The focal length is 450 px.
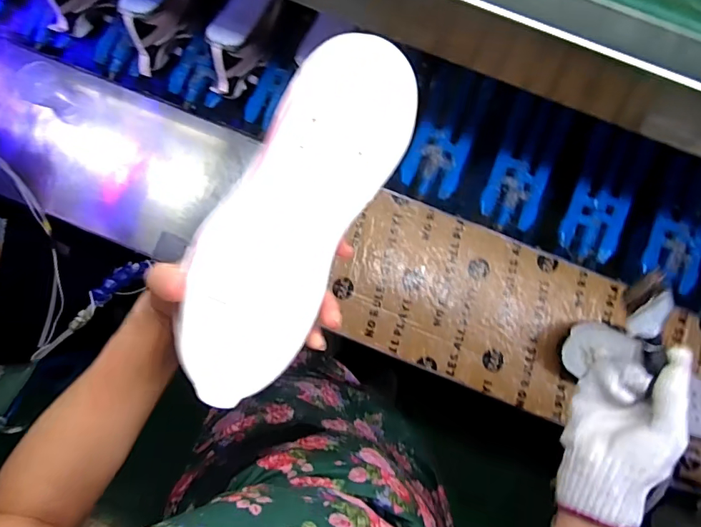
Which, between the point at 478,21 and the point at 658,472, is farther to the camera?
the point at 478,21

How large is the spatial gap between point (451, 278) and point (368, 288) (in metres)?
0.127

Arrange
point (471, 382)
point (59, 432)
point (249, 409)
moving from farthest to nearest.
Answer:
point (471, 382), point (249, 409), point (59, 432)

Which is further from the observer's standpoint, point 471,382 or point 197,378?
point 471,382

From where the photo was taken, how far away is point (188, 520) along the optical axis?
0.248 meters

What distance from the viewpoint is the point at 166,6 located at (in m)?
0.662

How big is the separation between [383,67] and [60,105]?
632 mm

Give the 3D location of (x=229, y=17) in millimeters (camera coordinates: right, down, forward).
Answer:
(-176, -358, 652)

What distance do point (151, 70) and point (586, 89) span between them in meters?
0.670

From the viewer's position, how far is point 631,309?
0.375m

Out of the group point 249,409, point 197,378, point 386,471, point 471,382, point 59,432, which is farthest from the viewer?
point 471,382

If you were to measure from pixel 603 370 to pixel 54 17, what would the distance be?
908 mm

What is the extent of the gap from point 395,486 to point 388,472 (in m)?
0.019

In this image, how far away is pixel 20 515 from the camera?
1.043 ft

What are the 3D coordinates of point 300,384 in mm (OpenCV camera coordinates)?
(-71, 170, 632)

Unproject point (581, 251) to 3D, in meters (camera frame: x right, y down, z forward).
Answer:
(0.367, -0.019, 0.711)

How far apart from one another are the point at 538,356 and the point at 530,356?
1.2cm

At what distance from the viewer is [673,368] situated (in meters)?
0.370

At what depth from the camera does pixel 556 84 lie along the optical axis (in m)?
0.684

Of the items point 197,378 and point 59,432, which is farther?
point 59,432

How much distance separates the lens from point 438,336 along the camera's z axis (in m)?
0.663

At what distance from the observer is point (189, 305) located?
0.284m

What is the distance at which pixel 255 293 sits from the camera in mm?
302
